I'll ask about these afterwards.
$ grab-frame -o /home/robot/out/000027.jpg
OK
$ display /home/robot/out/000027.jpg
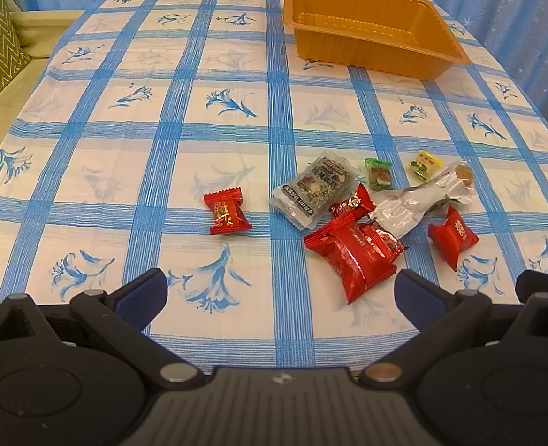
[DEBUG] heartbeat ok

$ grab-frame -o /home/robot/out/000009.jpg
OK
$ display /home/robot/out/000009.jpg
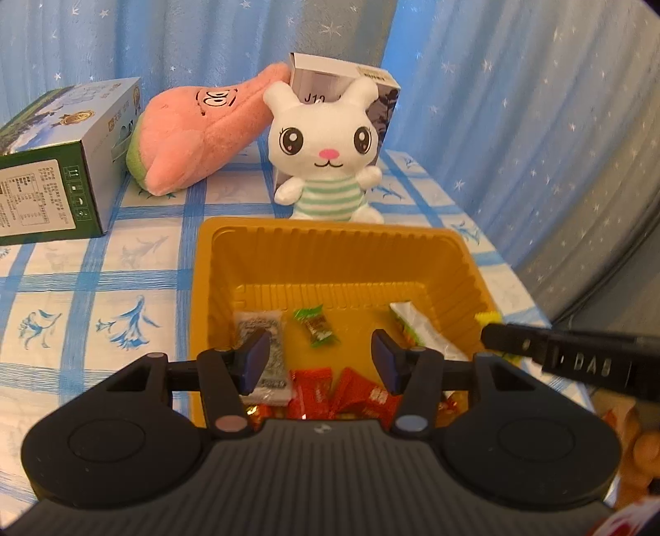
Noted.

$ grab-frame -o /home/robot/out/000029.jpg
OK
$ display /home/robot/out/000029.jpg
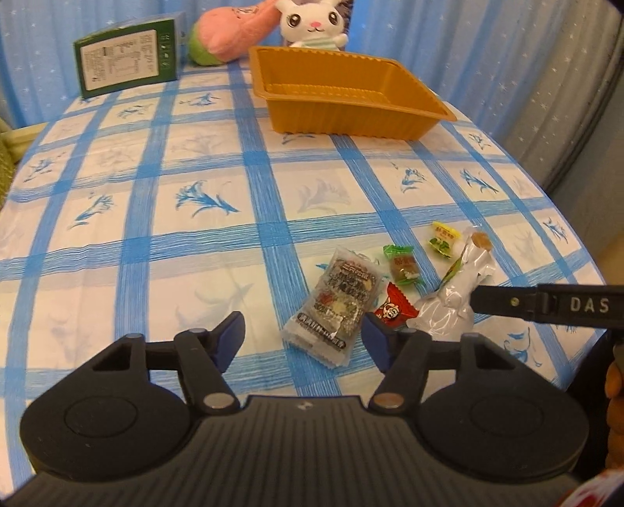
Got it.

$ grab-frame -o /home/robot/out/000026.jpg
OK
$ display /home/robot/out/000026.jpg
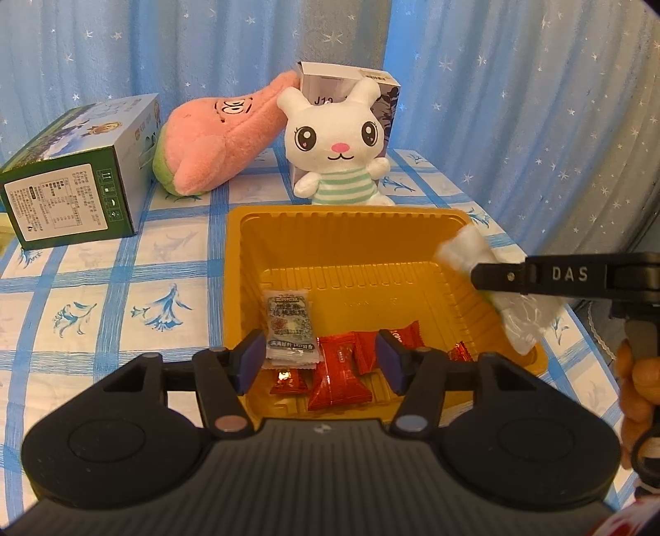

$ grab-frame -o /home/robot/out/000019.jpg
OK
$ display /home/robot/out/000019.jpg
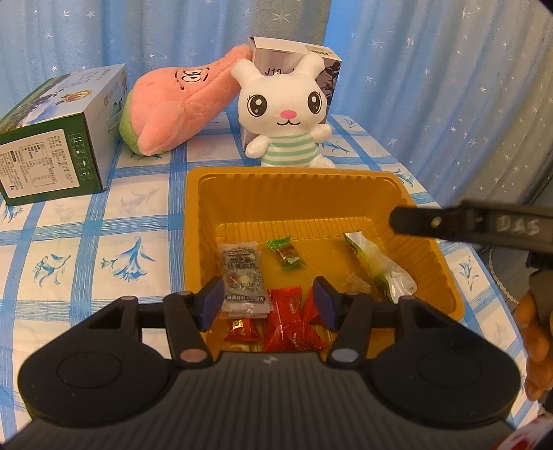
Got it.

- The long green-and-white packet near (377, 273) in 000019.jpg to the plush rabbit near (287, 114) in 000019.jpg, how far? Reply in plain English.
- 219 mm
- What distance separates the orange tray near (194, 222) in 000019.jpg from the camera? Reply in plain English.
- Roughly 222 mm from the viewpoint.
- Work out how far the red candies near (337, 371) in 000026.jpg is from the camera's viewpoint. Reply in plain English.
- Roughly 227 mm.
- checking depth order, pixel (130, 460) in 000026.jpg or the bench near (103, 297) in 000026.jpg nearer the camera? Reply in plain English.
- It's pixel (130, 460) in 000026.jpg.
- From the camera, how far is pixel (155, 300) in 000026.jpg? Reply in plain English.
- Roughly 282 mm from the viewpoint.
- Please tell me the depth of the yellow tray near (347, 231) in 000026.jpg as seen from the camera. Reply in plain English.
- Estimated at 320 mm.
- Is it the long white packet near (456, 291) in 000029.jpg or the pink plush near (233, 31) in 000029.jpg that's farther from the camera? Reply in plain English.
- The pink plush, by depth.
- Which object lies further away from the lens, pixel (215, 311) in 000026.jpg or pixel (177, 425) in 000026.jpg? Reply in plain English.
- I'd go with pixel (215, 311) in 000026.jpg.
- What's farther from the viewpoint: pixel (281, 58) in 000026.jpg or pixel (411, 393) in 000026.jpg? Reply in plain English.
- Pixel (281, 58) in 000026.jpg is farther.
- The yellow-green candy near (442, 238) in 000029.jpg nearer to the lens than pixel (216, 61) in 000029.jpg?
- yes
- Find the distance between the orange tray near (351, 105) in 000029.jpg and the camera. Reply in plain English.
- Close to 306 mm.
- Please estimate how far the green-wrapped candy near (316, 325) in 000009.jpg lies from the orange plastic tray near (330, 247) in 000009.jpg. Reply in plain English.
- I'd say 75 mm.
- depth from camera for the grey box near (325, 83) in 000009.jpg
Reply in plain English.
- Roughly 313 mm from the viewpoint.
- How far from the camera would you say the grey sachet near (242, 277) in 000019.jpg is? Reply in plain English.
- Around 232 mm.
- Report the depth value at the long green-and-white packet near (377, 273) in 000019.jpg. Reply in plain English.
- Depth: 266 mm.
